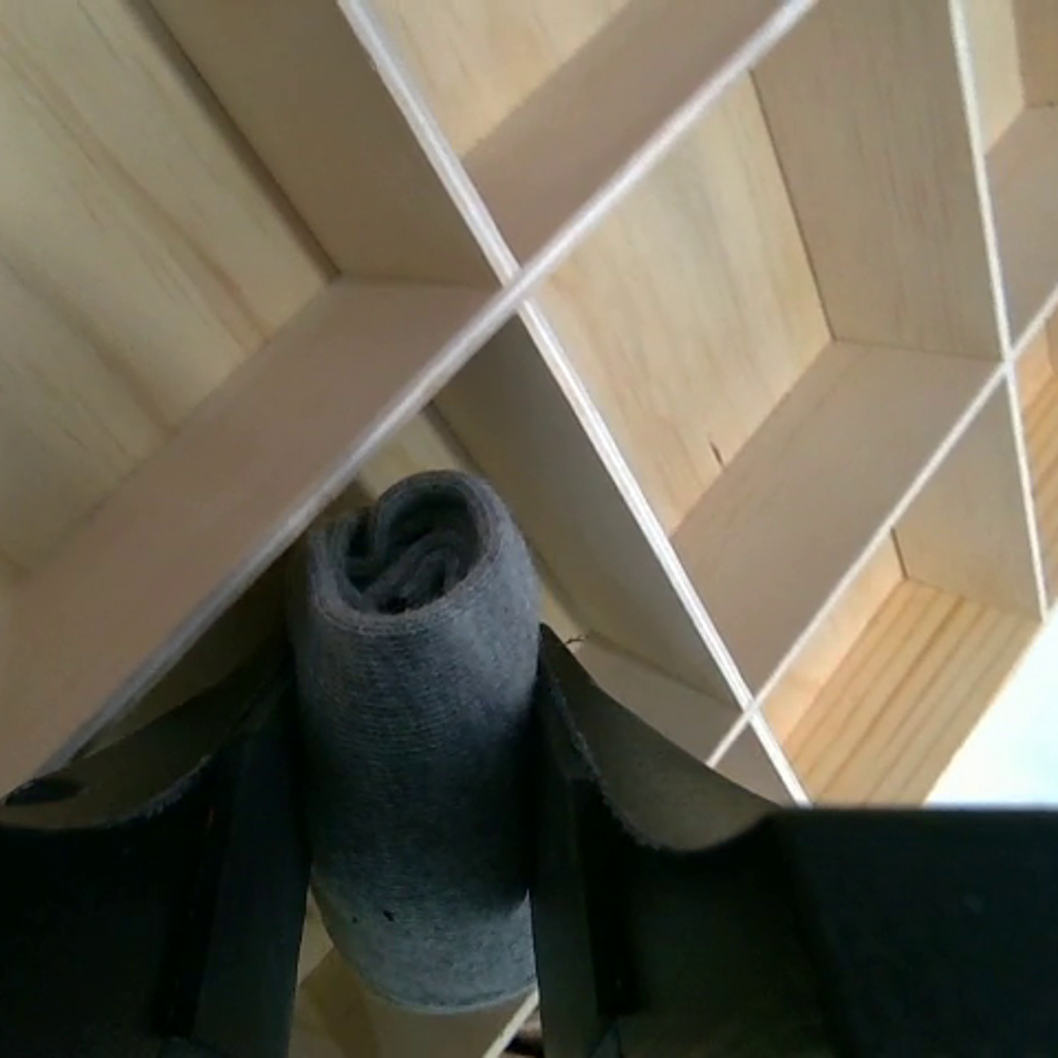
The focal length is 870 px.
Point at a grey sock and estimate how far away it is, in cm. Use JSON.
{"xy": [408, 571], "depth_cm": 11.9}
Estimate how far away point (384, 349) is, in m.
0.122
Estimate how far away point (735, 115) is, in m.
0.190
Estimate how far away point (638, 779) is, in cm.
8.1
